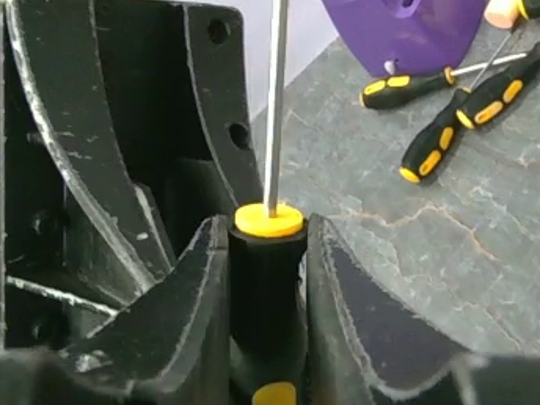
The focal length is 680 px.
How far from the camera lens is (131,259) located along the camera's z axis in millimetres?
154

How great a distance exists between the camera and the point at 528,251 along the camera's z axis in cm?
43.7

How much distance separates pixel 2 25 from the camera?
0.167m

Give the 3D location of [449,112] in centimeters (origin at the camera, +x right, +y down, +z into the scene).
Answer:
(14.0, -7.0, 52.2)

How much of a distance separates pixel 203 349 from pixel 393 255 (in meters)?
0.440

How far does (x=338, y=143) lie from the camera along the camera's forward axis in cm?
62.4

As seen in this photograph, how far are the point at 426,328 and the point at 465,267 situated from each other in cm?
39.3

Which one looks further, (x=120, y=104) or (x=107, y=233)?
(x=120, y=104)

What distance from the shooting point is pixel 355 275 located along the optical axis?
0.107 meters

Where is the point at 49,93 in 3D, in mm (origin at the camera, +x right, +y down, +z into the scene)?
(-53, -26, 163)

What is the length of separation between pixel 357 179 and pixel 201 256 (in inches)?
18.71

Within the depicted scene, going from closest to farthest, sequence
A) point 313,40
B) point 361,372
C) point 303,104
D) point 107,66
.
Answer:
1. point 361,372
2. point 107,66
3. point 303,104
4. point 313,40

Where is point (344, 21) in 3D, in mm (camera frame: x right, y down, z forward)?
(66, -161, 589)

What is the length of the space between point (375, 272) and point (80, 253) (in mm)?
362

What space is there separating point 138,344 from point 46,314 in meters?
0.116

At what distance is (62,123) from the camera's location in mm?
162

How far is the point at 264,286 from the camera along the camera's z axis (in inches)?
5.21

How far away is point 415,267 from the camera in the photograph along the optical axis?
1.613 feet

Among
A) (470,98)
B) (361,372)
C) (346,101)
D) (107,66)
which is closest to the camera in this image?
(361,372)

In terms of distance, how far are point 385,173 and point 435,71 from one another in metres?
0.102

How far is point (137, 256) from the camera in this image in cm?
15.4

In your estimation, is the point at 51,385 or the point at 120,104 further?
the point at 120,104
